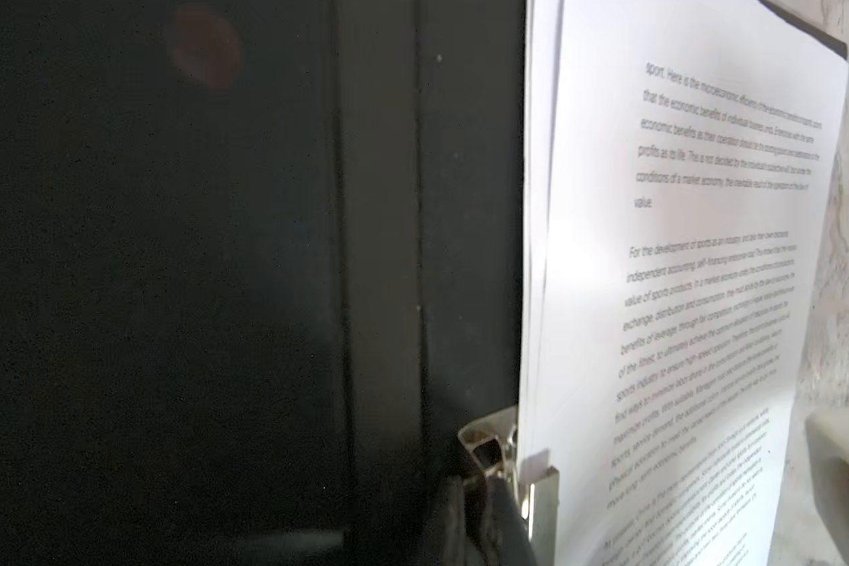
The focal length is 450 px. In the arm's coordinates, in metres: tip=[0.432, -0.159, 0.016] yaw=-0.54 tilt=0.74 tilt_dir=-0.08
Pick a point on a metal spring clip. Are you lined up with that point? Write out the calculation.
Metal spring clip: pixel (542, 496)
Spot straight below the gripper: (463, 503)
Gap right in the image ≈ 0.023 m
Gap up in the image ≈ -0.009 m
Image right, in the arm's axes = (cos(yaw), sin(yaw)) = (cos(-0.54), sin(-0.54)) = (0.858, -0.514)
Image up, in the arm's axes = (-sin(yaw), cos(yaw)) = (0.514, 0.858)
Move = gap right × image right + gap up × image up = 0.023 × (0.858, -0.514) + (-0.009) × (0.514, 0.858) = (0.015, -0.020) m
Target = tip + move = (0.432, -0.159) + (0.015, -0.020) = (0.447, -0.179) m
Length of the move = √(0.015² + (-0.020)²) = 0.025 m
Lined up (within 0.02 m)? 0.025 ≥ 0.02, so no
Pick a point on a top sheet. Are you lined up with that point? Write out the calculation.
Top sheet: pixel (676, 246)
Spot straight below the gripper: (463, 503)
Gap right in the image ≈ 0.083 m
Gap up in the image ≈ 0.044 m
Image right, in the arm's axes = (cos(yaw), sin(yaw)) = (cos(-0.54), sin(-0.54)) = (0.858, -0.514)
Image up, in the arm's axes = (-sin(yaw), cos(yaw)) = (0.514, 0.858)
Move = gap right × image right + gap up × image up = 0.083 × (0.858, -0.514) + 0.044 × (0.514, 0.858) = (0.094, -0.005) m
Target = tip + move = (0.432, -0.159) + (0.094, -0.005) = (0.526, -0.164) m
Length of the move = √(0.094² + (-0.005)²) = 0.094 m
Lined up (within 0.02 m)? 0.094 ≥ 0.02, so no
